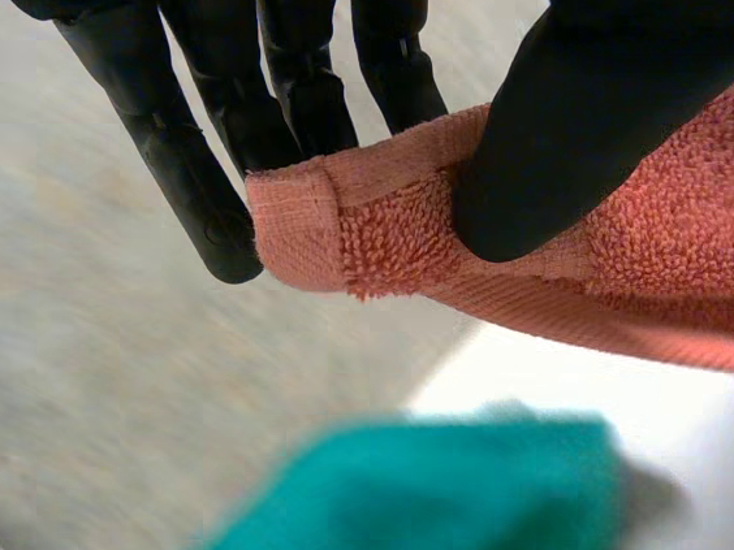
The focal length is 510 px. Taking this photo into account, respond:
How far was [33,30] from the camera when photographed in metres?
0.534

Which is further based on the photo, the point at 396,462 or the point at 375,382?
the point at 375,382

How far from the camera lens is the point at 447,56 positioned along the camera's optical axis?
663mm

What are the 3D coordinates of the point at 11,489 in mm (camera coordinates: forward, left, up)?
(513, 359, -217)

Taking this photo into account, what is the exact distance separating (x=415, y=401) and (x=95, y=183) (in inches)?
17.24

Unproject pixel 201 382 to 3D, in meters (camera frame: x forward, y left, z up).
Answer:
(0.566, 0.184, -0.120)

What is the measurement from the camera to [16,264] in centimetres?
52.2

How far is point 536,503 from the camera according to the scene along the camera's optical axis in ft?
0.841

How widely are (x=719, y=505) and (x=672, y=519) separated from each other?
0.023 m

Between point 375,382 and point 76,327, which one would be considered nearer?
point 76,327

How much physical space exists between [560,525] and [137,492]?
1.530ft

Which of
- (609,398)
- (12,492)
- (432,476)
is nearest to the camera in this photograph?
(432,476)

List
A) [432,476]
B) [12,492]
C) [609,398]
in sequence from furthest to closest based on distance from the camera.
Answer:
[12,492], [609,398], [432,476]

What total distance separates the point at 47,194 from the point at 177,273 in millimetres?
154

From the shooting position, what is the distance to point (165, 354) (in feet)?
1.829

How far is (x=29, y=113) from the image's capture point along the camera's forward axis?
0.530 m

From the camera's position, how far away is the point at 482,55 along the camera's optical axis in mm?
677

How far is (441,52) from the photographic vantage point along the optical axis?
0.661 m

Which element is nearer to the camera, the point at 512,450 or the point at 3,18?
the point at 512,450

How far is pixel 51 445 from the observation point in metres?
0.524

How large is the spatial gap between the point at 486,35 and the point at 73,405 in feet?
2.196

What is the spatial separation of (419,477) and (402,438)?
38 mm

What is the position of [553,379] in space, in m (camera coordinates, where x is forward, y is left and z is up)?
(0.444, -0.163, -0.091)
